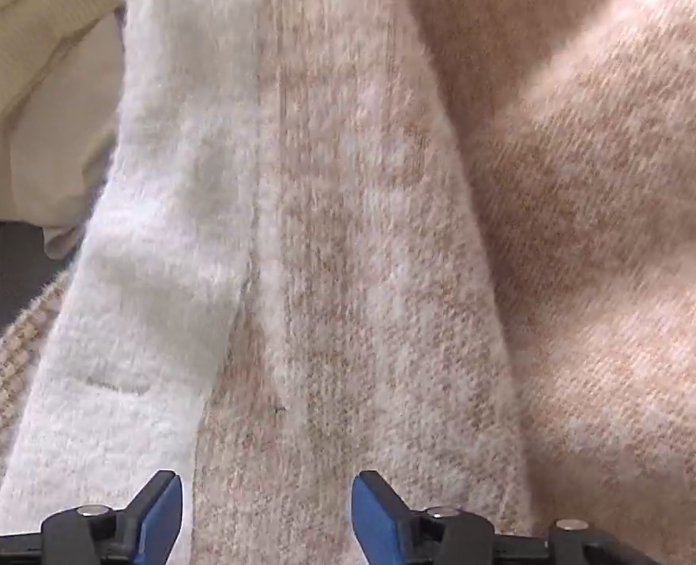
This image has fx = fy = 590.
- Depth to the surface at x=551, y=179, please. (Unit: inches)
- 6.7 in
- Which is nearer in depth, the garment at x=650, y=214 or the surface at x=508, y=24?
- the garment at x=650, y=214
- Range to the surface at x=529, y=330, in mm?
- 169 mm
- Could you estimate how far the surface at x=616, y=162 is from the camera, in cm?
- 15.8 cm
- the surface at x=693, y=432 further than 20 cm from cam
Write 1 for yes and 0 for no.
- 0
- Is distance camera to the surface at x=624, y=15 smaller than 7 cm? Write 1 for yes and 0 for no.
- 0
